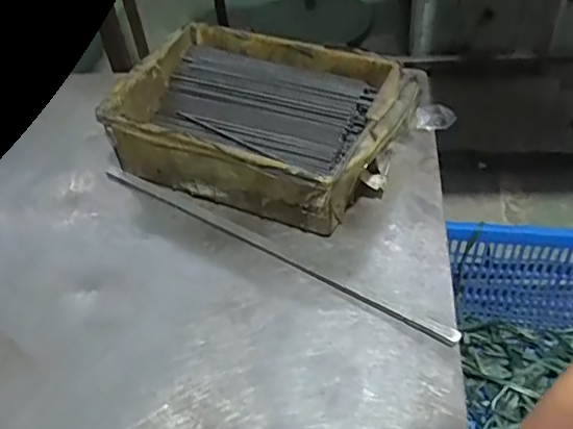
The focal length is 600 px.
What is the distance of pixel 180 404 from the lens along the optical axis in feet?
1.396

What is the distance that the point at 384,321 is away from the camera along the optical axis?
462 millimetres

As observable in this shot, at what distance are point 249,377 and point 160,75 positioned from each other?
33.3cm

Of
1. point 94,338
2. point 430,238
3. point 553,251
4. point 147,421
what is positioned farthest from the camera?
point 553,251

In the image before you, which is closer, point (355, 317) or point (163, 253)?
point (355, 317)

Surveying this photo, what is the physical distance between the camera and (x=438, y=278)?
19.48 inches

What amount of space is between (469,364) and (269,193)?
0.805 m

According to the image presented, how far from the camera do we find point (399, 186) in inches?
22.00

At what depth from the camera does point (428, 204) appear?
54.4cm

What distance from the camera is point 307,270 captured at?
0.493 meters

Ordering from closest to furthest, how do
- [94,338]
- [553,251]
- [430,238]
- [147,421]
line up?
[147,421], [94,338], [430,238], [553,251]

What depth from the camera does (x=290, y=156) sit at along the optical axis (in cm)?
55.3

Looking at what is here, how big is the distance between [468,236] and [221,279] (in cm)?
68.1

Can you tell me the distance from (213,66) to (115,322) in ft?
1.009

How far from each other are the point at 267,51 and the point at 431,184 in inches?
8.79

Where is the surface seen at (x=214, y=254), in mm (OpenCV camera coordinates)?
(-63, 35, 518)

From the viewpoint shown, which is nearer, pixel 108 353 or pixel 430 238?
pixel 108 353

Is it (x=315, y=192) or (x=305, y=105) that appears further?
(x=305, y=105)

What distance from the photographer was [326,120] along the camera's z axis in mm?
578

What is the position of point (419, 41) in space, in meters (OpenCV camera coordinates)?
(0.419, -0.547, 1.883)

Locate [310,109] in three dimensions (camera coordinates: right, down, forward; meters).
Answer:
(0.024, -0.103, 0.589)

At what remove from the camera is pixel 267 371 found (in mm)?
438

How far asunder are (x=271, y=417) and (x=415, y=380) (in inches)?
4.19
